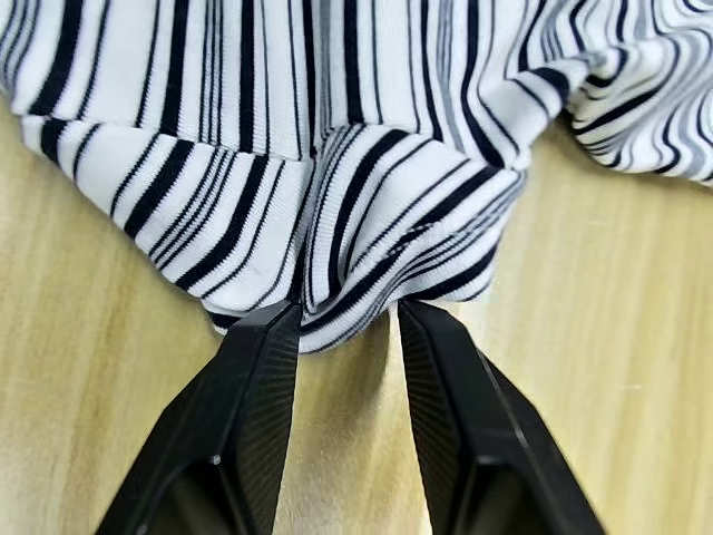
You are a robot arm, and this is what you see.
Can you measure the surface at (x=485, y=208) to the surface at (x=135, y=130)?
Roughly 3.9 inches in a straight line.
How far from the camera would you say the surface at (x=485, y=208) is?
The surface at (x=485, y=208) sits about 3.7 inches away.
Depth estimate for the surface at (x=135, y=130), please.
Looks like 3.7 inches.
